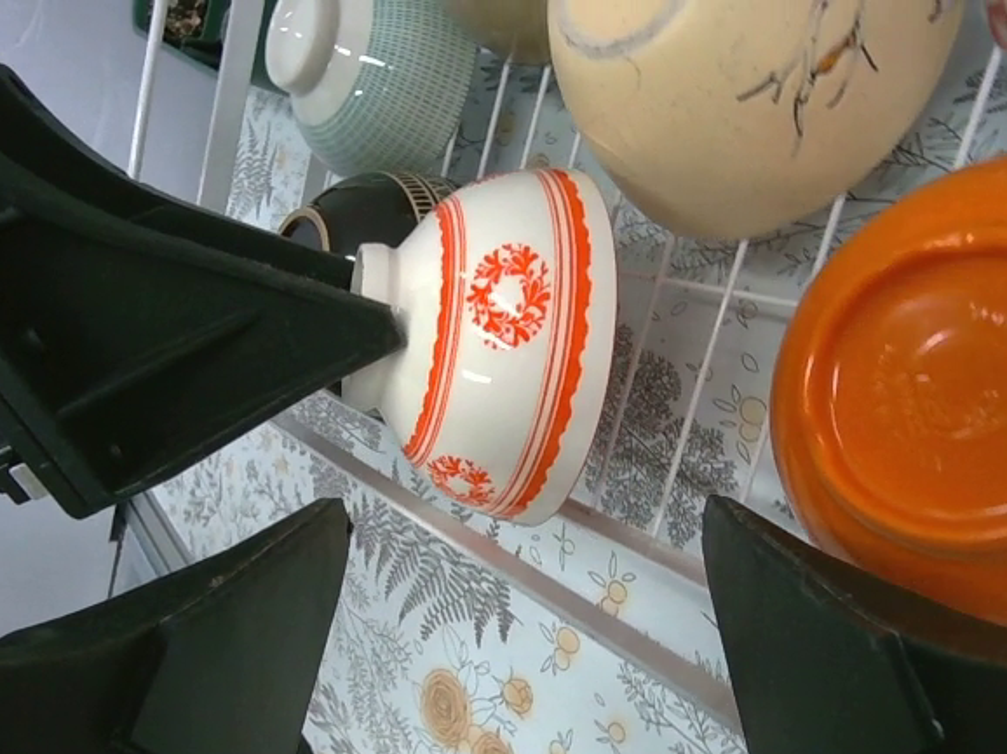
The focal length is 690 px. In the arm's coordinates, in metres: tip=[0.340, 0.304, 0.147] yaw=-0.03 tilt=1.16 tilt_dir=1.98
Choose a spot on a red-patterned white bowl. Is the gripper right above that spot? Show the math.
Red-patterned white bowl: pixel (500, 286)
Going straight down, the gripper lands at: (780, 509)
Gap right in the picture ≈ -0.016 m
Gap up in the picture ≈ 0.057 m
Picture right, in the arm's axes = (cos(yaw), sin(yaw)) = (cos(-0.03), sin(-0.03)) = (1.000, -0.030)
Picture up, in the arm's axes = (-sin(yaw), cos(yaw)) = (0.030, 1.000)
Move = gap right × picture right + gap up × picture up = -0.016 × (1.000, -0.030) + 0.057 × (0.030, 1.000) = (-0.014, 0.057) m
New position = tip + move = (0.340, 0.304) + (-0.014, 0.057) = (0.326, 0.361) m
Distance to move = √((-0.014)² + 0.057²) = 0.059 m
Lined up (within 0.02 m)? 0.059 ≥ 0.02, so no
